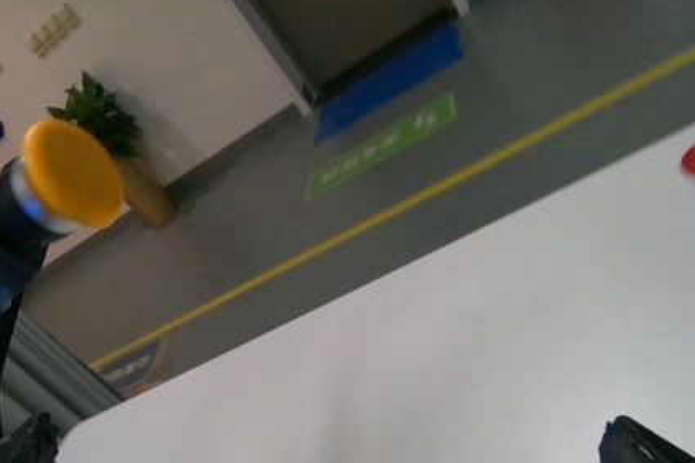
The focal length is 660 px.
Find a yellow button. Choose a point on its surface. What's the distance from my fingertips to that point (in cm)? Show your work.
Where the fingertips would meet: pixel (314, 434), depth ≈ 10.0 cm
Yellow button: pixel (73, 176), depth ≈ 20.0 cm
Ahead = object depth − fingertip depth = 20.0 − 10.0 = 10.0 cm
Right of the fingertips ≈ -6.6 cm
Down from the fingertips ≈ -5.6 cm
Distance = √(ahead² + right² + down²) = √(10.0² + (-6.6)² + (-5.6)²) = 13.2 cm
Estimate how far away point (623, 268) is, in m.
0.48
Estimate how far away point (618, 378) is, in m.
0.42
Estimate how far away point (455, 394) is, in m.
0.50
